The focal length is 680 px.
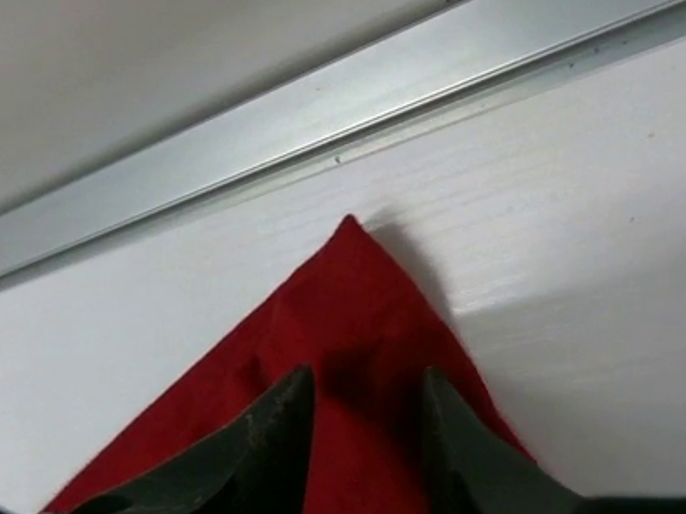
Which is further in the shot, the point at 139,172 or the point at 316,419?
the point at 139,172

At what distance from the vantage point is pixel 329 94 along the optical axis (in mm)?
171

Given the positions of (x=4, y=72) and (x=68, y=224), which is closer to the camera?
(x=4, y=72)

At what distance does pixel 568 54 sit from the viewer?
14.4 centimetres

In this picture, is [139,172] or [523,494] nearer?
[523,494]

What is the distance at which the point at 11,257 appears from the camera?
0.231 meters

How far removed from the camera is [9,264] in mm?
231

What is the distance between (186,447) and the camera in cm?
18.3

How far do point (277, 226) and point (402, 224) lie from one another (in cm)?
3.3

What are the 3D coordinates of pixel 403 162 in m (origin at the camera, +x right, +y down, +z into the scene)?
(0.014, -0.021, 0.156)

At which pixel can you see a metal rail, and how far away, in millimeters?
[429, 77], 159 millimeters

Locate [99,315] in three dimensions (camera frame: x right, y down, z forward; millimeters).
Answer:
(-71, 17, 204)

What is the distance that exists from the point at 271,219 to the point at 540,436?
0.269ft

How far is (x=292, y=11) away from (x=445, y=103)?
0.142ft

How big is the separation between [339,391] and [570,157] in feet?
0.233

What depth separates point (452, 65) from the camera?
6.18 inches

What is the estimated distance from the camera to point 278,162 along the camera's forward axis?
177 millimetres

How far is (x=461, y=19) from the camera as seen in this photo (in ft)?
0.517
